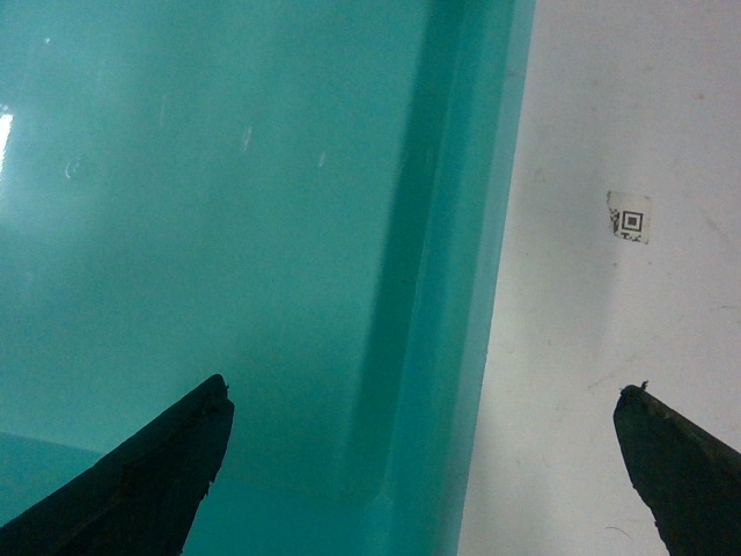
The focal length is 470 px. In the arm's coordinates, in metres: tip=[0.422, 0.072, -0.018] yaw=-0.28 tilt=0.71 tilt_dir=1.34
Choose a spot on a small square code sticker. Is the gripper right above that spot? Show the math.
Small square code sticker: pixel (628, 219)
Going straight down, the gripper lands at: (414, 382)
Error right in the picture ~ 0.086 m
Error up in the picture ~ 0.066 m
Picture right, in the arm's axes = (cos(yaw), sin(yaw)) = (cos(-0.28), sin(-0.28)) = (0.961, -0.276)
Picture up, in the arm's axes = (-sin(yaw), cos(yaw)) = (0.276, 0.961)
Move = error right * picture right + error up * picture up = 0.086 * (0.961, -0.276) + 0.066 * (0.276, 0.961) = (0.101, 0.040) m
New position = tip + move = (0.422, 0.072) + (0.101, 0.040) = (0.523, 0.112) m
Distance to move = sqrt(0.101**2 + 0.040**2) = 0.109 m
Lined up (within 0.02 m)? 0.109 >= 0.02, so no
